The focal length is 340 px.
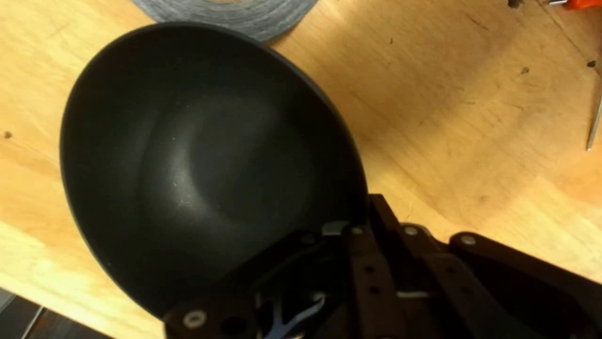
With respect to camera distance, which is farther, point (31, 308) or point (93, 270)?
point (31, 308)

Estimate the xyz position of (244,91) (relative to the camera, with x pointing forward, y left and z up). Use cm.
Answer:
(17.9, 3.0, 4.1)

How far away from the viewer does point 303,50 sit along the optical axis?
240 mm

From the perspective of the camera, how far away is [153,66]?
15.5 centimetres

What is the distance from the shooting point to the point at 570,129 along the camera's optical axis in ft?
0.883

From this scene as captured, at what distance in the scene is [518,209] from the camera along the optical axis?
298mm

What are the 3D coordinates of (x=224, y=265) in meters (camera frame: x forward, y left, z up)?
(0.217, 0.049, -0.059)

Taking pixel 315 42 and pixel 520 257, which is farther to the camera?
pixel 315 42

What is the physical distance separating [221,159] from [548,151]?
25.5 centimetres

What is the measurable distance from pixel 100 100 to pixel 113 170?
0.148 feet

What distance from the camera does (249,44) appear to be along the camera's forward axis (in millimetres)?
127

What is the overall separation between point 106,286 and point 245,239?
18.7 centimetres

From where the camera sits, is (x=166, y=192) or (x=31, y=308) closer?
(x=166, y=192)

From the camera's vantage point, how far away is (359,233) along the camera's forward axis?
0.126m

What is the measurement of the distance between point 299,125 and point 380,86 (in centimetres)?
9.6

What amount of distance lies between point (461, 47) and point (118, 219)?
24.9cm

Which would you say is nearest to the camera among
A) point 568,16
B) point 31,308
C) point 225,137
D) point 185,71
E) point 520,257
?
point 520,257

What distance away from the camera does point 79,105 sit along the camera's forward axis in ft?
0.522

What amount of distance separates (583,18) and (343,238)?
24.5 centimetres

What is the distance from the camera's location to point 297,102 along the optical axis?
0.170 m

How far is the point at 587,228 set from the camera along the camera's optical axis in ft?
1.012

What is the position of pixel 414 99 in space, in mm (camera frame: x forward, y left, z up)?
(256, -82, 54)

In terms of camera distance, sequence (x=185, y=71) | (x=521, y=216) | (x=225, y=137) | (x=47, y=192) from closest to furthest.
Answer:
(x=185, y=71), (x=225, y=137), (x=47, y=192), (x=521, y=216)
